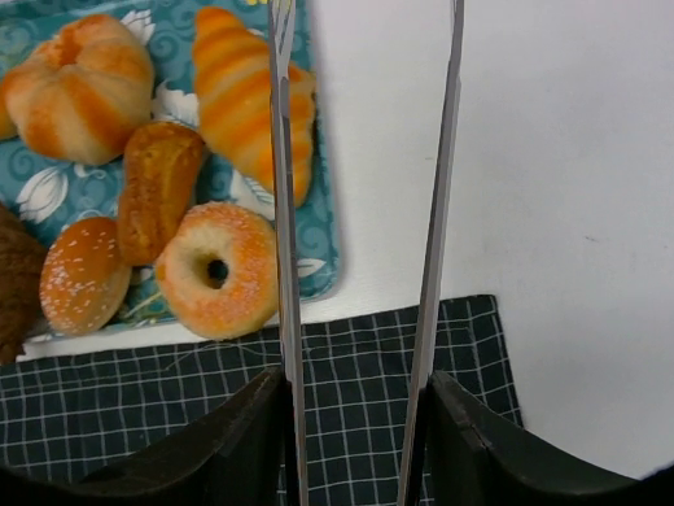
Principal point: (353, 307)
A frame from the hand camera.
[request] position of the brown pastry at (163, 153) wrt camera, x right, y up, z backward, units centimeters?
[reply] (-12.4, 10.1, -33.2)
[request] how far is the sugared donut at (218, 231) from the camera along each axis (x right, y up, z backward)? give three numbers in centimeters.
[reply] (-8.6, 4.9, -32.8)
